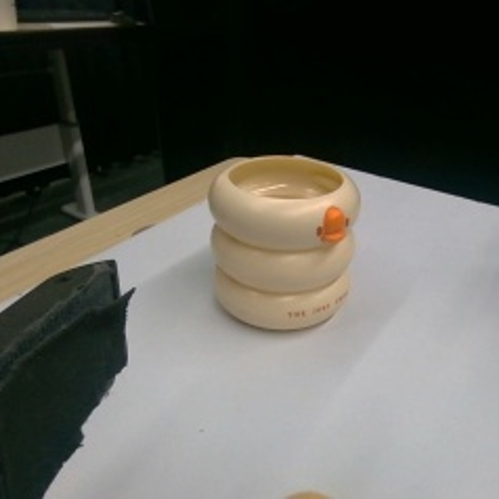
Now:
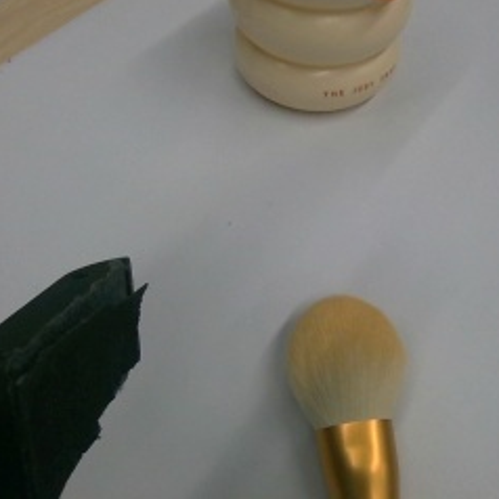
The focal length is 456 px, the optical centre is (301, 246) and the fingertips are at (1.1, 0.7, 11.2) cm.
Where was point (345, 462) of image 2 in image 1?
out of view
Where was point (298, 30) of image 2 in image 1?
[266, 265]
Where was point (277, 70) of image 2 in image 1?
[249, 297]
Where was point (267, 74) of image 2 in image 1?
[241, 301]
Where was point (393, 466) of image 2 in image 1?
out of view
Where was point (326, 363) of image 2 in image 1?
out of view
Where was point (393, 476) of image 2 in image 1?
out of view
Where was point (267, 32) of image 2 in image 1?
[241, 267]
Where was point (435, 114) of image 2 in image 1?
[385, 328]
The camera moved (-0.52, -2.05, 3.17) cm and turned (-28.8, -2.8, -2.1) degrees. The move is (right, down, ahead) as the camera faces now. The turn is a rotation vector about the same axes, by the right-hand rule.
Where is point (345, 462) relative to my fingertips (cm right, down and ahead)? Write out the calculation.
Same point in image 1: out of view, so can't triangulate
Estimated depth ≈ 15.9 cm
Right of the camera = (x − centre x) × depth ÷ focal length = (345 − 301) × 15.9 ÷ 456 = 1.5 cm
Down from the camera = (y − centre y) × depth ÷ focal length = (462 − 246) × 15.9 ÷ 456 = 7.5 cm
Offset = (right, down, depth) − fingertips = (1.5, 7.5, 15.9) − (1.1, 0.7, 11.2) = (0.4, 6.8, 4.7) cm
If I closed now, would that point be between the fingertips? no
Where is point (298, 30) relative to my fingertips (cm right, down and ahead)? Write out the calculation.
Same point in image 1: (266, 265)
Lens distortion: small, but the parallax is too slight for a reliable depth
Estimated depth ≈ 22.6 cm
Right of the camera = (x − centre x) × depth ÷ focal length = (298 − 301) × 22.6 ÷ 456 = -0.1 cm
Down from the camera = (y − centre y) × depth ÷ focal length = (30 − 246) × 22.6 ÷ 456 = -10.7 cm
Offset = (right, down, depth) − fingertips = (-0.1, -10.7, 22.6) − (1.1, 0.7, 11.2) = (-1.2, -11.4, 11.4) cm
If I closed now, would that point be between the fingertips? no
